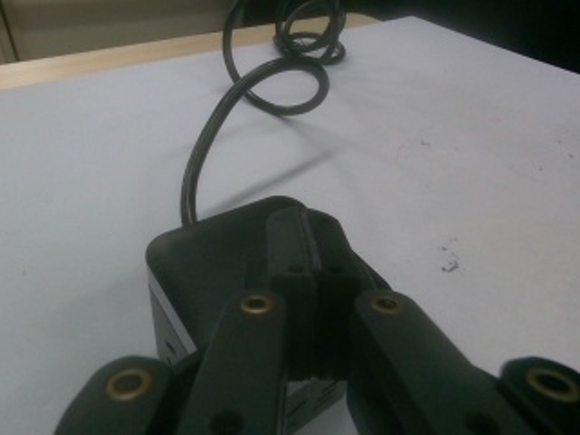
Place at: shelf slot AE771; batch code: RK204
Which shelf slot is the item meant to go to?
Shelf slot AE771

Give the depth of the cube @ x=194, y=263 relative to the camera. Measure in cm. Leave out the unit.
11

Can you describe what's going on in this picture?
A dark gripper with brass-coloured rings at its joints reaches over a black, boxy object with rounded corners. The object sits on a pale, slightly marked surface, and a dark cable runs from it towards the back, where it loops into coils.

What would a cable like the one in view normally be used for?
Carrying power or data

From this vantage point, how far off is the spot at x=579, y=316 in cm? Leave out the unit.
21

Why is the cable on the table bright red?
The cable isn't red; it's dark, close to black.

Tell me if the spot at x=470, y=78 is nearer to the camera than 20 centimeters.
No.

